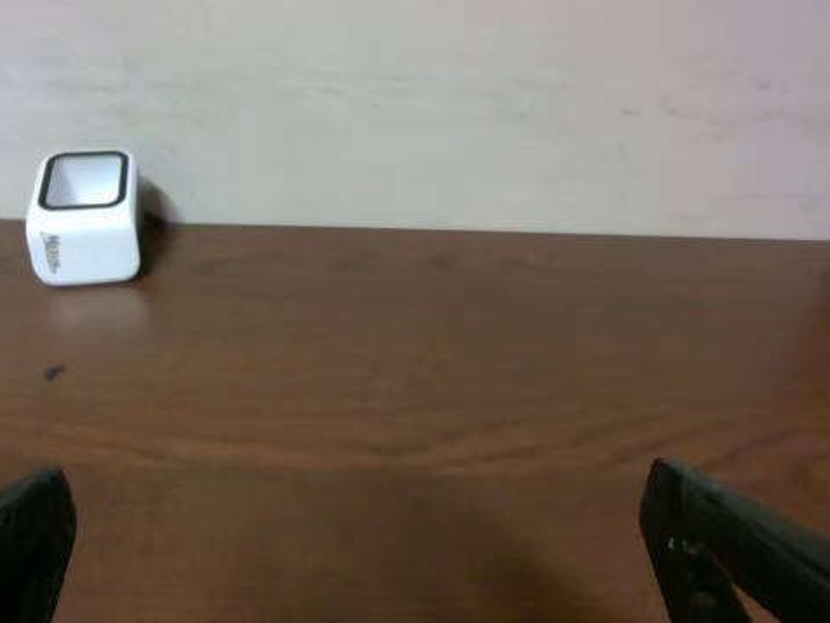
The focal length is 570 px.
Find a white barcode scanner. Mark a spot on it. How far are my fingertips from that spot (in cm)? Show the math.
Where the fingertips would meet: pixel (346, 514), depth ≈ 9.5 cm
White barcode scanner: pixel (84, 213), depth ≈ 46.9 cm
Ahead = object depth − fingertip depth = 46.9 − 9.5 = 37.4 cm
Right of the fingertips ≈ -22.0 cm
Down from the fingertips ≈ -11.4 cm
Total distance = √(ahead² + right² + down²) = √(37.4² + (-22.0)² + (-11.4)²) = 44.9 cm
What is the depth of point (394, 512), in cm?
29.2
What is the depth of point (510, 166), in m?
0.577
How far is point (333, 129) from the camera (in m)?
0.562
